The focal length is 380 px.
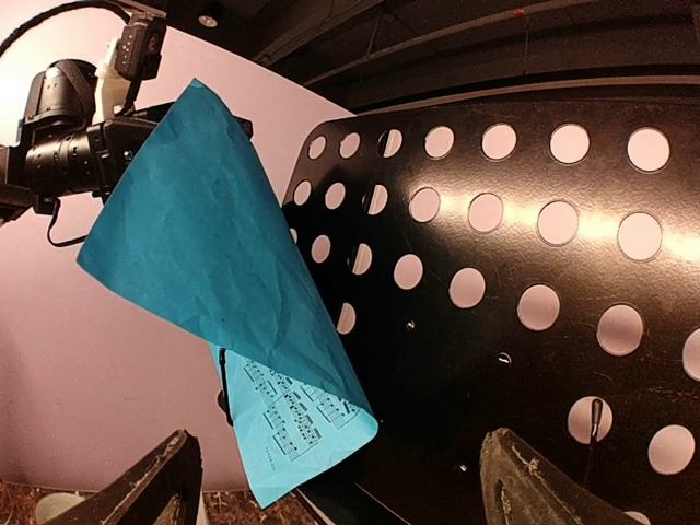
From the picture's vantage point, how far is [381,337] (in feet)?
0.770

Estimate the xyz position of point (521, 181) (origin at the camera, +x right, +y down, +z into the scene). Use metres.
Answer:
(0.097, -0.044, 0.182)

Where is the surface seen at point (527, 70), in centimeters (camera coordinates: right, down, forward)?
(141.6, -145.6, 232.8)

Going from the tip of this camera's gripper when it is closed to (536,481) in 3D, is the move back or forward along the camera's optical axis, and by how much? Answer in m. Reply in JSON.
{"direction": "back", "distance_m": 0.029}

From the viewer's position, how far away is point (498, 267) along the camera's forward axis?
0.607 feet

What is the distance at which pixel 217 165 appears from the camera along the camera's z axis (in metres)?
0.210

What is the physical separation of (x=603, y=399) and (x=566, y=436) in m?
0.025

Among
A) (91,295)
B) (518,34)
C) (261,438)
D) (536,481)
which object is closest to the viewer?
(536,481)

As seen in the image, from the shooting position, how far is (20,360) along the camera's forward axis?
1.643 ft

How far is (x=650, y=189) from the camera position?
129mm

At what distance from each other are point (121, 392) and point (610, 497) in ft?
2.541

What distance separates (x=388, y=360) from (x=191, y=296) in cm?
12.3

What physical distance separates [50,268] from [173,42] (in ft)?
1.546

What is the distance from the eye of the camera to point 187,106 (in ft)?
0.691

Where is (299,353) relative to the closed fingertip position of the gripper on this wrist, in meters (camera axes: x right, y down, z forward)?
(-0.022, -0.004, 0.103)

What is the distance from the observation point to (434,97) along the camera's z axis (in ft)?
9.796

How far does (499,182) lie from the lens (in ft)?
0.628

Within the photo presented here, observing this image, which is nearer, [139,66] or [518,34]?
[139,66]

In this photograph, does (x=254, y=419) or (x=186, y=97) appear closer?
(x=186, y=97)

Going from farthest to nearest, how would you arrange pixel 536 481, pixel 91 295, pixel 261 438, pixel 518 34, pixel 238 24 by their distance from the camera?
pixel 238 24 > pixel 518 34 > pixel 91 295 > pixel 261 438 > pixel 536 481

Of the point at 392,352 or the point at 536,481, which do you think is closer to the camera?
the point at 536,481

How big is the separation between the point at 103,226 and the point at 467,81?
3223 mm

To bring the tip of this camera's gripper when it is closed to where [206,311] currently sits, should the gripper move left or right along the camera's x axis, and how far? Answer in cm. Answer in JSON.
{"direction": "left", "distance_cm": 6.7}

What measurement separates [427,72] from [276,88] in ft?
9.594

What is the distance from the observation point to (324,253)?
288 mm

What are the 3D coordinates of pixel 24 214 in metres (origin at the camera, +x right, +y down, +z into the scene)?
(-0.540, -0.084, 0.481)

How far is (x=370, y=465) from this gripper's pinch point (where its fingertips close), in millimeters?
150
